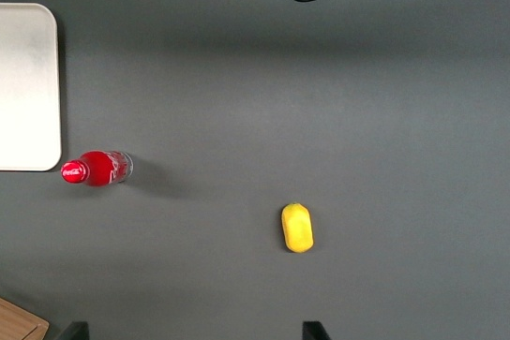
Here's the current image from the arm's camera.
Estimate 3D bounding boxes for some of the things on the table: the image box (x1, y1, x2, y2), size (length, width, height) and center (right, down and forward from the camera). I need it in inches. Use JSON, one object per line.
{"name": "red coca-cola bottle", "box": [61, 151, 132, 186], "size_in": [1.8, 1.8, 7.1], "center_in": [-8.5, -0.2, 19.8]}
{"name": "yellow block", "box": [281, 203, 314, 253], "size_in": [3.0, 1.7, 1.9], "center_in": [2.6, 3.7, 23.6]}

